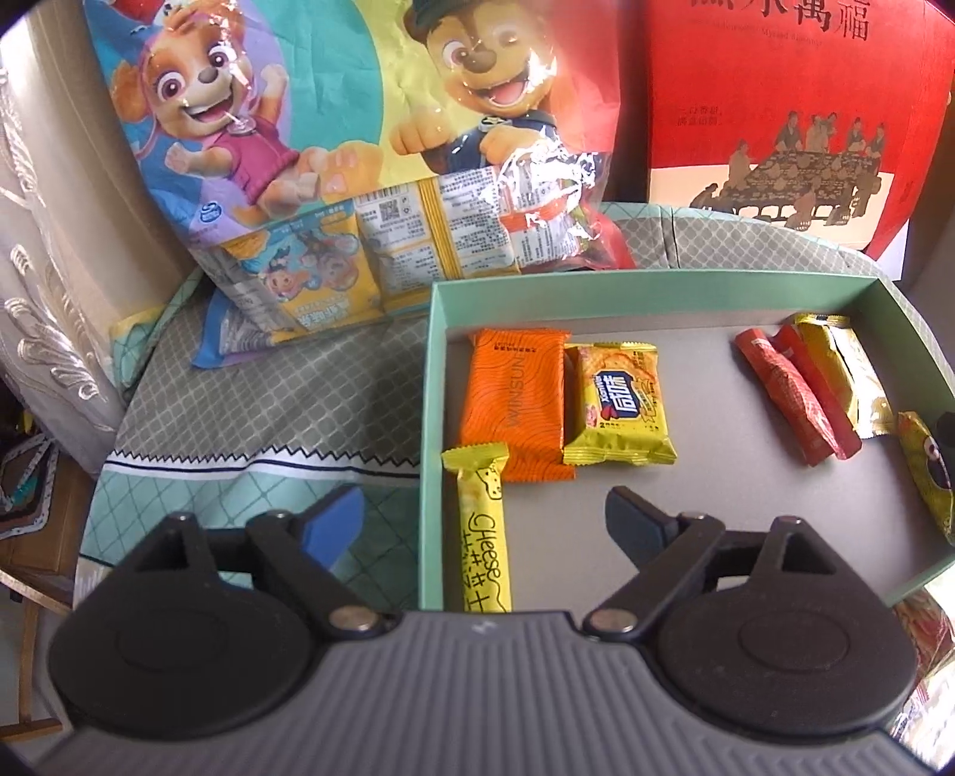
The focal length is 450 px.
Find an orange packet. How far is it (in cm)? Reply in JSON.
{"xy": [515, 384], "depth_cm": 26.5}
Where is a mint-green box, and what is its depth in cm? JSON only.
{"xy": [668, 305], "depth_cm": 29.3}
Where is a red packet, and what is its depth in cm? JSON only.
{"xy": [787, 389], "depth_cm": 25.1}
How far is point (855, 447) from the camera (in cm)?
21.8
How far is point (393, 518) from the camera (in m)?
0.241
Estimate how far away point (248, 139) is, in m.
0.227
